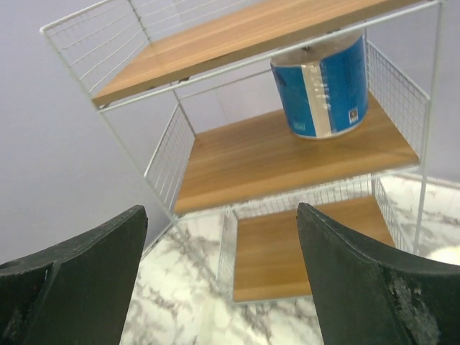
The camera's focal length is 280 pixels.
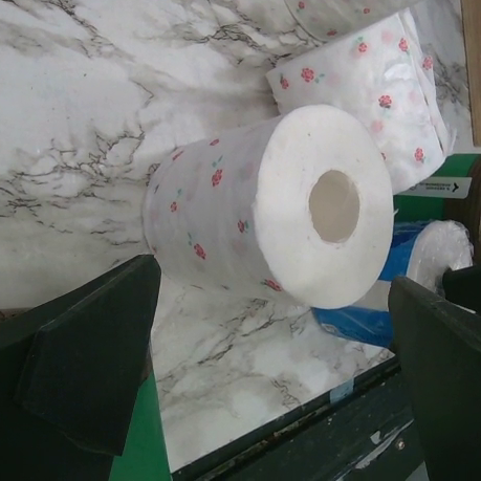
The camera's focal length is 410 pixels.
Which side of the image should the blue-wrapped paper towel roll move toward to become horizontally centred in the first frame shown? left
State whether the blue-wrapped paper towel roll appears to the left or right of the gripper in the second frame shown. right
